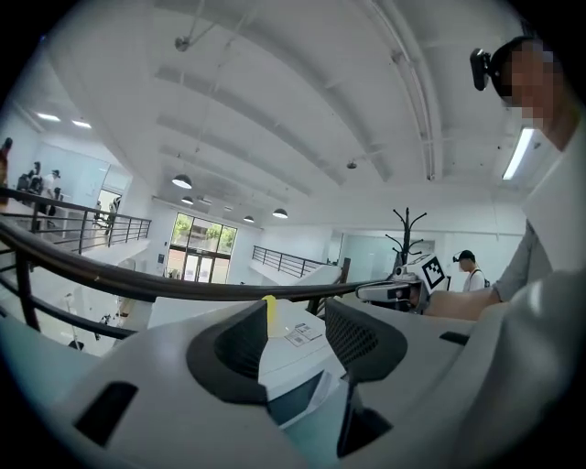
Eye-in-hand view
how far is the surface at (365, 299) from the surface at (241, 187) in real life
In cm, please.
That's roughly 593 cm.
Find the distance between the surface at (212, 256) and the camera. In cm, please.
That's 655 cm.
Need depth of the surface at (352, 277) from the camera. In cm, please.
Looks like 516 cm.
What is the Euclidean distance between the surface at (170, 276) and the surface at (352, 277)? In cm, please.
My estimate is 839 cm.
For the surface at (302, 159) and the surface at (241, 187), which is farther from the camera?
The surface at (241, 187).
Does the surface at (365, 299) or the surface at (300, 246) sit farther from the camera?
I think the surface at (300, 246).
